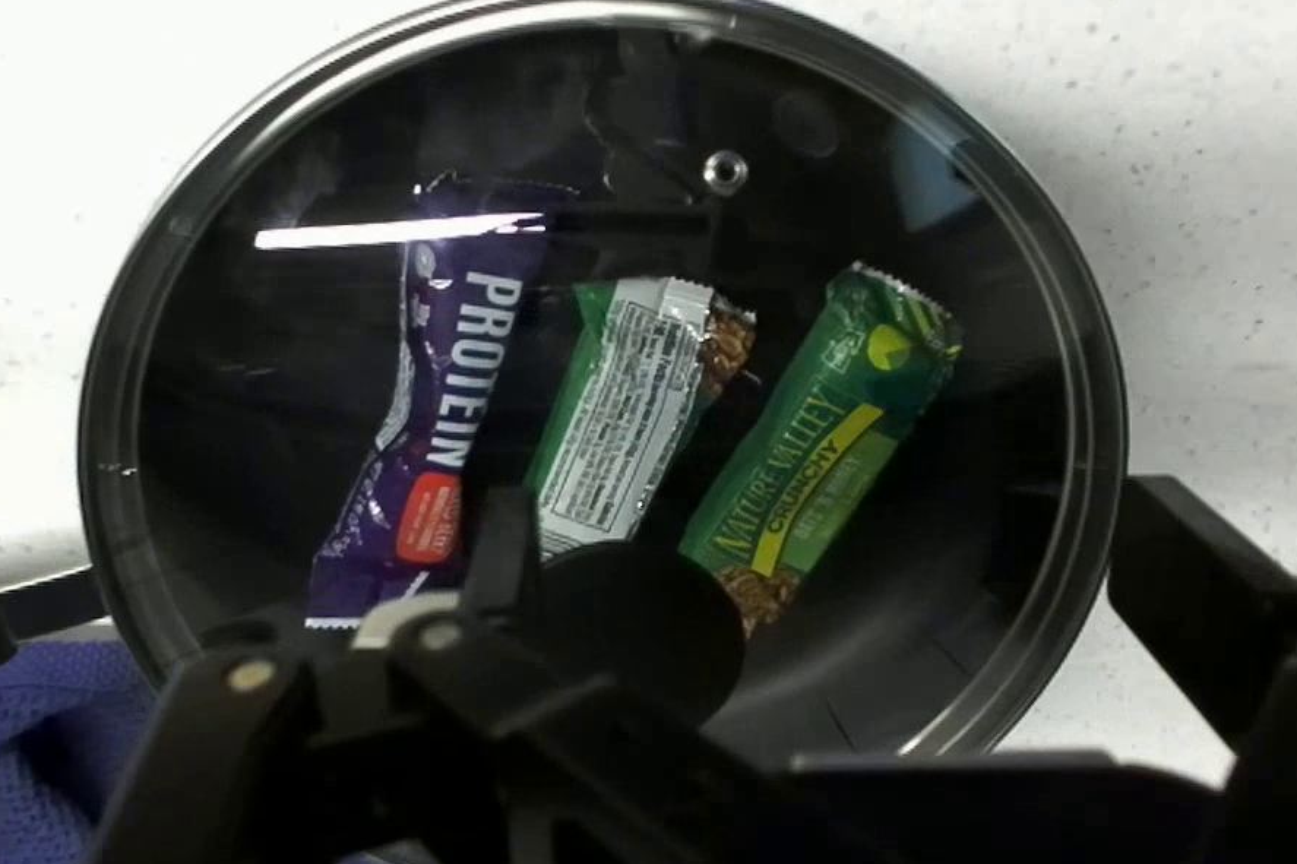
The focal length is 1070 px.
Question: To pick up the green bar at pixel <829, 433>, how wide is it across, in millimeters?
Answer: 40 mm.

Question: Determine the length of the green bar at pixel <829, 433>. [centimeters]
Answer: 10.4 cm.

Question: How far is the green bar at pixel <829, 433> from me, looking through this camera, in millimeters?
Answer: 320 mm.

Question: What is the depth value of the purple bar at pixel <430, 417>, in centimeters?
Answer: 30.7 cm.

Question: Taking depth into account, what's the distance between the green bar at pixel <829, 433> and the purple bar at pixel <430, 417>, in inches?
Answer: 4.6 in.

